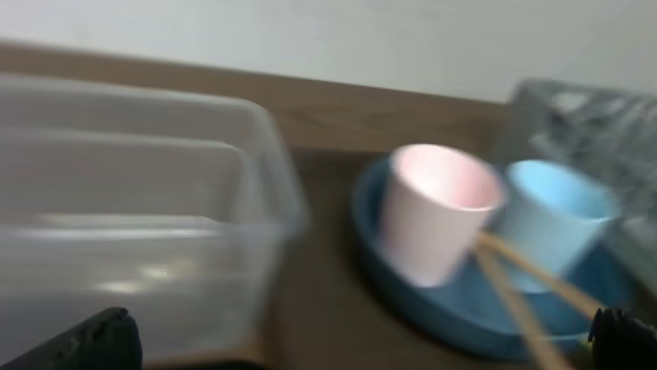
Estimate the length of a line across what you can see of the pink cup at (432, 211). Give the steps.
True size ≈ 6.5 cm
Edge pixels: (389, 182), (473, 239)
Apparent size = √((473 - 389)² + (239 - 182)²) = 102 px
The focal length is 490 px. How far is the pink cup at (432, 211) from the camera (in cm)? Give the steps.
Depth = focal length × true size / apparent size = 490 × 6.5 / 102 = 31.2 cm
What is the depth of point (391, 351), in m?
0.303
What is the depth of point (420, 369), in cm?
29.8
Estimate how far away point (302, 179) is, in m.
0.438
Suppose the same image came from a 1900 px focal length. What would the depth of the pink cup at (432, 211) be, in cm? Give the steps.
Depth = focal length × true size / apparent size = 1900 × 6.5 / 102 = 121.1 cm
